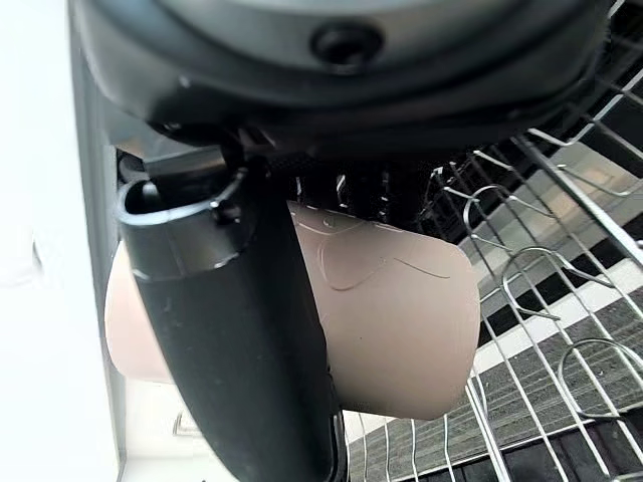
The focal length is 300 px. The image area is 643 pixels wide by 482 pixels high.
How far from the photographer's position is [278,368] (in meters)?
0.07

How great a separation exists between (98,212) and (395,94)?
0.27 m

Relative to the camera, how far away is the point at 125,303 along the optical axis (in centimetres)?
10.5

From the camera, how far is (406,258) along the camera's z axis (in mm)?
99

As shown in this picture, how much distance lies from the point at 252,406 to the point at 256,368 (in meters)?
0.01

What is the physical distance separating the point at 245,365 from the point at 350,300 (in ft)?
0.14

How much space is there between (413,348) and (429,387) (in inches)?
0.58

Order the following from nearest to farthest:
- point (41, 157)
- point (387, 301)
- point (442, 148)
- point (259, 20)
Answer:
1. point (259, 20)
2. point (442, 148)
3. point (387, 301)
4. point (41, 157)

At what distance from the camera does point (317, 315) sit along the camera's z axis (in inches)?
3.41

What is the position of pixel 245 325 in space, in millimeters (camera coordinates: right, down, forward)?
(-15, 15, 60)

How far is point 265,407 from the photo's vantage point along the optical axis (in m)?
0.07

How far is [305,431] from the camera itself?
77 mm

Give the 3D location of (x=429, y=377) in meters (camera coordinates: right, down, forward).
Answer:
(0.035, 0.040, 0.098)

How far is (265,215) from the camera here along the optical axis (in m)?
0.06

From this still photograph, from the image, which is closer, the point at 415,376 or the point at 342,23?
the point at 342,23

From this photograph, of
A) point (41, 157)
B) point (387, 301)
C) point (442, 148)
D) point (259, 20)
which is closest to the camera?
point (259, 20)

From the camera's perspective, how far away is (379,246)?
9.8cm

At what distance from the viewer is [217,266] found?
5.3 cm

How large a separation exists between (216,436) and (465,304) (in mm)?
83

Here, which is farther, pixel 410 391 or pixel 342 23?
pixel 410 391

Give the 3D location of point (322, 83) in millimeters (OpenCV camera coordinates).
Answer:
(0, -25, 44)

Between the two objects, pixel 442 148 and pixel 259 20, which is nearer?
pixel 259 20
